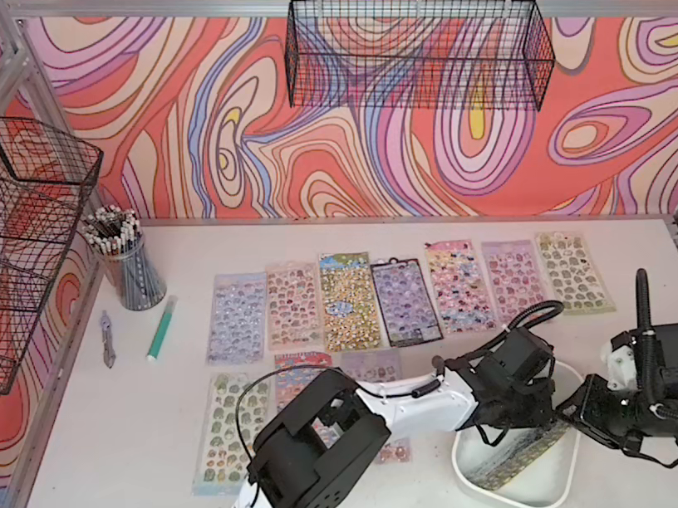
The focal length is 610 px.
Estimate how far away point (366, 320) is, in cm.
107.1
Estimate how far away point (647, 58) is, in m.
1.01
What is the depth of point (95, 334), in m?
1.06
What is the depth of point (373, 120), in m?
1.10
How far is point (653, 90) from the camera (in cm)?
104.5
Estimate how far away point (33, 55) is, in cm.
96.7
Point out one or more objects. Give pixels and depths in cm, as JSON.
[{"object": "mesh pen cup with pens", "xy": [115, 236], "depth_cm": 95.6}, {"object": "blue grey pen", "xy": [105, 324], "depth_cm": 105.4}]
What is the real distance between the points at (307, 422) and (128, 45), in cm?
72.1
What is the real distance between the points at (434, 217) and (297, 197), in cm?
28.6
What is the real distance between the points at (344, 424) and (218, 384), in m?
0.43
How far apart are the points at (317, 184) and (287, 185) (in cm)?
5.9
